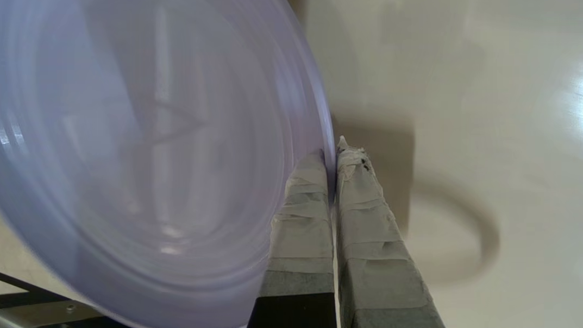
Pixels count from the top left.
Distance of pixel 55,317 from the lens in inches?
16.6

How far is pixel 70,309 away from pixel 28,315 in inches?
1.6

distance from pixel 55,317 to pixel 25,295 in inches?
2.3

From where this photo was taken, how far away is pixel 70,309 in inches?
17.3

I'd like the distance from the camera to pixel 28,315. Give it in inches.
16.4

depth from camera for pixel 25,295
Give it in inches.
17.4

